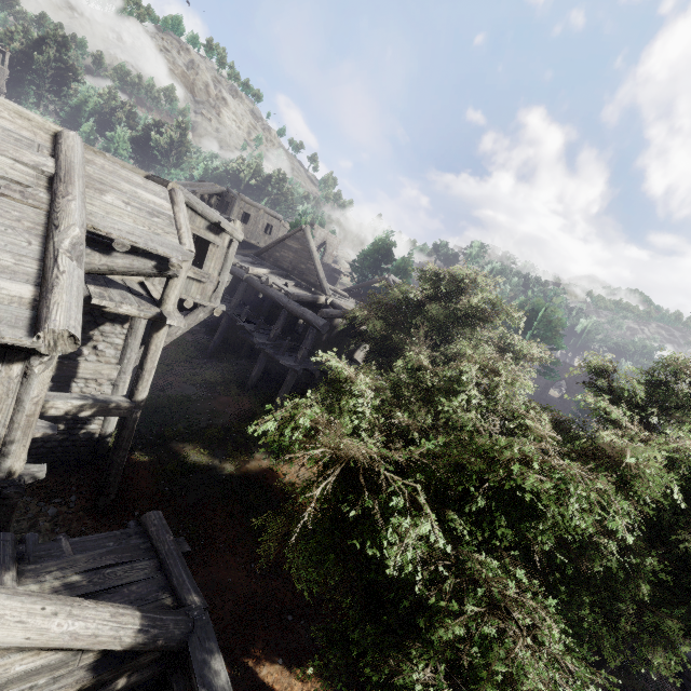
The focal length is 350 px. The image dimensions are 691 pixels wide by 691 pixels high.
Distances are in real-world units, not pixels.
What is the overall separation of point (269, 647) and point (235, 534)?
3268 mm

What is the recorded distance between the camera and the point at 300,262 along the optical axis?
68.0 ft

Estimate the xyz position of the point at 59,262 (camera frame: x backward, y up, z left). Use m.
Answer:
(-5.70, 1.36, 4.71)

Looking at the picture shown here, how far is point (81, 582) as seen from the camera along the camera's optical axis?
513cm

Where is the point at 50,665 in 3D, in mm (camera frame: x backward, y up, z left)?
(-3844, -3561, 3285)

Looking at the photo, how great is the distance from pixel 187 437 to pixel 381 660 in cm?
1108

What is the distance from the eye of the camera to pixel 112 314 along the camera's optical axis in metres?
10.2

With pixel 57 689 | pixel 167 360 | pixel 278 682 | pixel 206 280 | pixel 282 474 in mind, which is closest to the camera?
pixel 57 689

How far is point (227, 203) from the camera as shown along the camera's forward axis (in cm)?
2939

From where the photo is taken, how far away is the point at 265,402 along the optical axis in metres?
16.3

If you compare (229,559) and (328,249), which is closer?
(229,559)

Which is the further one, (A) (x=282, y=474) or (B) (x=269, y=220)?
(B) (x=269, y=220)

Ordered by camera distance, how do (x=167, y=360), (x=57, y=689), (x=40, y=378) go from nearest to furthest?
(x=57, y=689)
(x=40, y=378)
(x=167, y=360)

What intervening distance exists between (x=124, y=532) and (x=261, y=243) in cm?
2788

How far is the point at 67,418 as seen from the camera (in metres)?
10.5

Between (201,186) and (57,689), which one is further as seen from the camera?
(201,186)

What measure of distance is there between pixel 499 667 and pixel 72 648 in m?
4.43

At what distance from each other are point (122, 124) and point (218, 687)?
283ft

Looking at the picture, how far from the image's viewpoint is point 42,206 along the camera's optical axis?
6477mm

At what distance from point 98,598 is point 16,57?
307ft

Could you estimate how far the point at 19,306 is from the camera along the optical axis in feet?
17.0

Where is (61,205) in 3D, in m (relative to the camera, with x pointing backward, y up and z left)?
(-6.52, 2.64, 5.37)

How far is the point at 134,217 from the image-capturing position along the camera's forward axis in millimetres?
8133
